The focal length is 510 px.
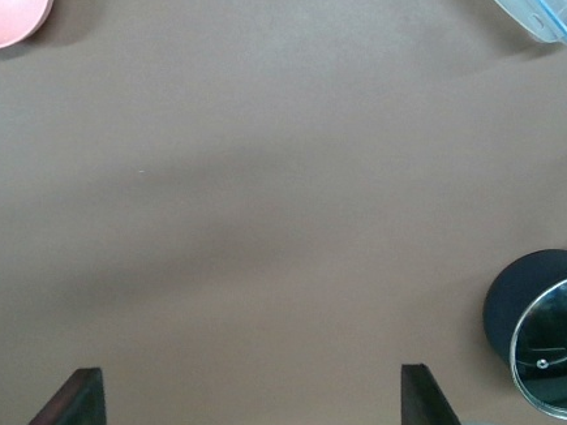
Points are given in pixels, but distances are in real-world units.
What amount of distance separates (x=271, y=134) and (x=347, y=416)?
1.190 ft

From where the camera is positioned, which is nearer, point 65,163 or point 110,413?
point 65,163

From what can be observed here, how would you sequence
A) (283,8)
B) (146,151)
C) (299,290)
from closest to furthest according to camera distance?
(283,8), (146,151), (299,290)

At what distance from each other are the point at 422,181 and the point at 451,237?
76mm

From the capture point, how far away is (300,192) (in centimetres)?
56.6

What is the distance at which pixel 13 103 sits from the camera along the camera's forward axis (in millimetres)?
536

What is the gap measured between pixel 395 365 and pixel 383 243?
15.8 centimetres

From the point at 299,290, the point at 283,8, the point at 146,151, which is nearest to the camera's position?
the point at 283,8

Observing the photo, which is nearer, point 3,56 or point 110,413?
point 3,56

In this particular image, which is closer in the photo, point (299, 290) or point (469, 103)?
point (469, 103)

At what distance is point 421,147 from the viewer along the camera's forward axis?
55.6 centimetres

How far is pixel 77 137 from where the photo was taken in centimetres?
54.7

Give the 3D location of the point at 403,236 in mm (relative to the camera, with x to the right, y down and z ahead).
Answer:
(138, 27, 581)

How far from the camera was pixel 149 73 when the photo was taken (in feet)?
1.742

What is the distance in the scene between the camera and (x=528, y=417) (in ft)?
2.118

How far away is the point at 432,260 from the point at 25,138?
47.6cm

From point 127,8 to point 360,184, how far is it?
312mm

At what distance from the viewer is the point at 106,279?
58.8 cm

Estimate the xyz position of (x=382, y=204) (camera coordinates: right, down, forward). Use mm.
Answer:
(112, -10, 571)

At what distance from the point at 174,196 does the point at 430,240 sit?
11.71 inches

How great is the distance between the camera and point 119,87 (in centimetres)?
53.4

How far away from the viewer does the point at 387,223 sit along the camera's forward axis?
0.577m

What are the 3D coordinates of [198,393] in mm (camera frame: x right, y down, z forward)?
(-103, 220, 626)
